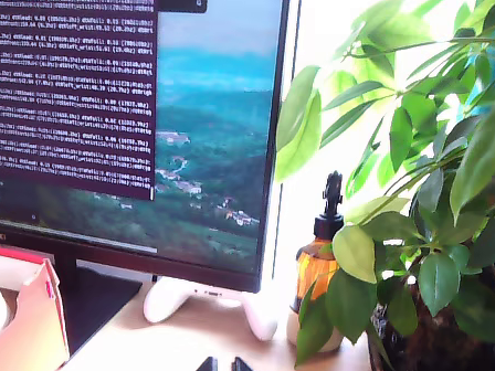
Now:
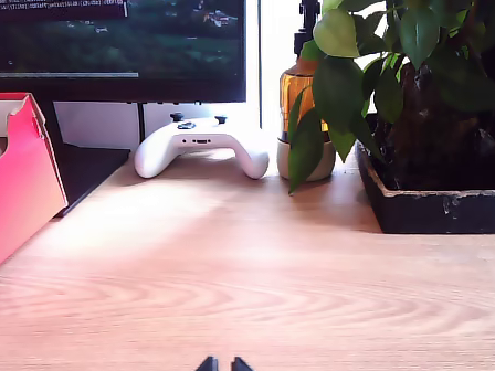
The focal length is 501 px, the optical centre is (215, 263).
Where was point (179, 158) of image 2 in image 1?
[189, 300]
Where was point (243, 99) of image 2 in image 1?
[257, 291]
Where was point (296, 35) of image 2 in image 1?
[317, 220]
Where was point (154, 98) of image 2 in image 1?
[169, 273]
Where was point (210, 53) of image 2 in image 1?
[229, 246]
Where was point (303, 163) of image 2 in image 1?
[312, 341]
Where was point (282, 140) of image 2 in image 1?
[293, 309]
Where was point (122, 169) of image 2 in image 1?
[131, 304]
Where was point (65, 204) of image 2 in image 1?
[68, 358]
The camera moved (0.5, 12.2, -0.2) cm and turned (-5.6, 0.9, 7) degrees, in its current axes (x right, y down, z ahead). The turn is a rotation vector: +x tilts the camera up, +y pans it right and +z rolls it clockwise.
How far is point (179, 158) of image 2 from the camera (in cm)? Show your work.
Match in image 1: (189, 300)
Lens distortion: small
Corrected for the turn = (189, 300) rotated by (5.6, -0.9, -7) degrees = (183, 254)
Parallax in y = 254 - 158 = 96 px
Pixels from centre = 254 - 263 = -9 px
Depth = (focal length * move down - pixels from centre * move ahead) / parallax = (501 * 12.2 - (-9) * (-0.2)) / 96 = (6112.2 - 1.8) / 96 = 6110.4 / 96 = 63.6 cm
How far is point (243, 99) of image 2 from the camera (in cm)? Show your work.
Match in image 1: (257, 291)
Lens distortion: small
Corrected for the turn = (257, 291) rotated by (5.6, -0.9, -7) degrees = (249, 237)
Parallax in y = 237 - 99 = 138 px
Pixels from centre = 237 - 263 = -26 px
Depth = (focal length * move down - pixels from centre * move ahead) / parallax = (501 * 12.2 - (-26) * (-0.2)) / 138 = (6112.2 - 5.2) / 138 = 6107 / 138 = 44.3 cm
